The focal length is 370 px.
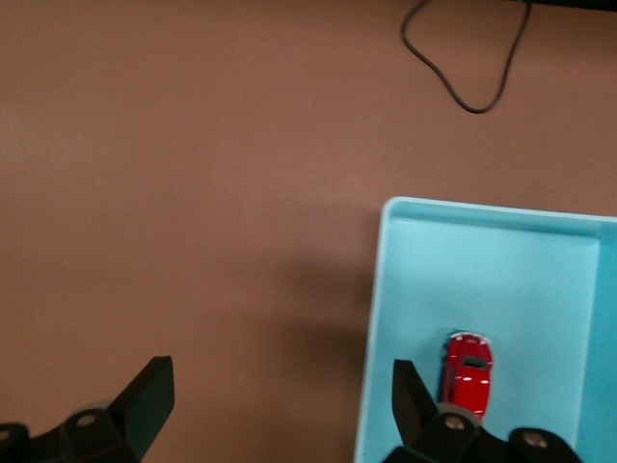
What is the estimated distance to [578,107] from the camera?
15.12 inches

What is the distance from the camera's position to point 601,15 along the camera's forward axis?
0.382 metres

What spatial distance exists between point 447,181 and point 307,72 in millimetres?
196

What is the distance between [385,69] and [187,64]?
22.7 cm

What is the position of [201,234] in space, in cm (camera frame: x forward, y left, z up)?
(43.1, 12.6, -0.2)

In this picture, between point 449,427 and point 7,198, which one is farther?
point 7,198

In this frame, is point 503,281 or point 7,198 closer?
point 503,281

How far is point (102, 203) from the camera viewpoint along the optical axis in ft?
1.459

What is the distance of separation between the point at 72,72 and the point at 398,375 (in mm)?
512

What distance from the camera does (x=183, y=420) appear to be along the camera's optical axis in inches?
17.07

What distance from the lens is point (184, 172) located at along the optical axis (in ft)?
1.419

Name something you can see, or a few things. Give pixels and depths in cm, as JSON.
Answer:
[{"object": "toy", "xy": [467, 372], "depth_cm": 35.8}, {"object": "box", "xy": [481, 260], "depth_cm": 39.3}]

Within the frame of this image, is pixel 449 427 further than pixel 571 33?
No

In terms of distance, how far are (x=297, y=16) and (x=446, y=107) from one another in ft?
0.641

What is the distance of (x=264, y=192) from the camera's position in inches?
16.61

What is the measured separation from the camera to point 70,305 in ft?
1.475

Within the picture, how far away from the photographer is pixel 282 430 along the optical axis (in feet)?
1.379

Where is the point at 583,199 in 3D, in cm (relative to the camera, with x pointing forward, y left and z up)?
(38.3, -28.3, 3.5)
